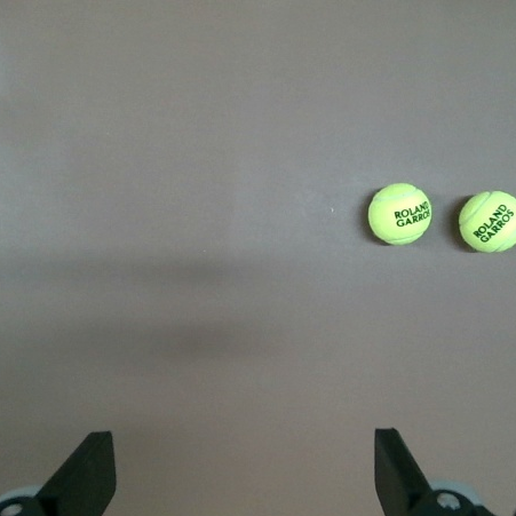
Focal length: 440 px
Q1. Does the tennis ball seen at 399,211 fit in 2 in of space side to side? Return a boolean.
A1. false

